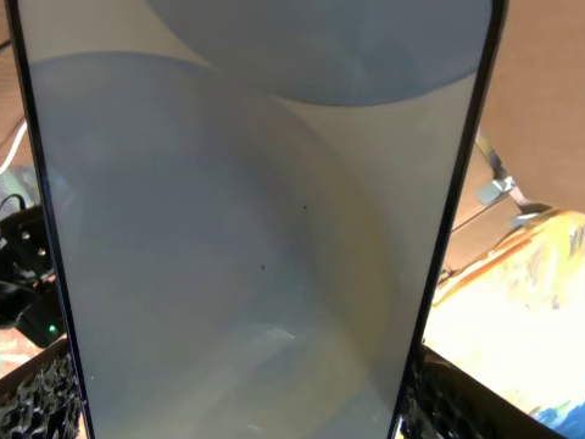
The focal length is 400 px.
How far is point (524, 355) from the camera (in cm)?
107.4
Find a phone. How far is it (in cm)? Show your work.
Location: (254, 127)
Edges: (46, 219), (451, 219)
Apparent size = 451 - 46 = 405 px
Physical size ~ 7.8 cm
Distance from the camera = focal length * physical size / apparent size = 400 * 7.8 / 405 = 7.7 cm
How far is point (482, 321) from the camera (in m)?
1.052
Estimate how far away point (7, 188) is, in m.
0.828
